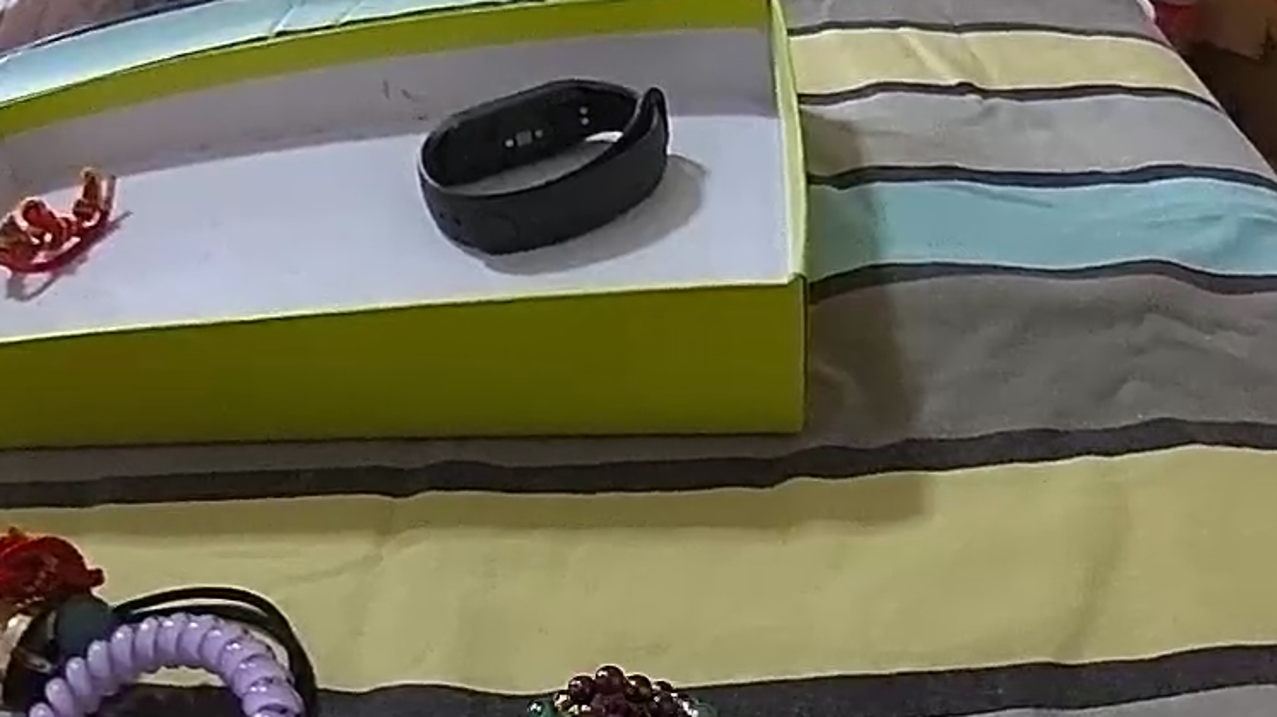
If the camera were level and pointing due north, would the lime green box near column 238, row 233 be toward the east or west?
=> West
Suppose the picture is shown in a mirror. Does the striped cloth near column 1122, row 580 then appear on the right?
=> No
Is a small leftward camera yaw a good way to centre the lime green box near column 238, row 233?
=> Yes
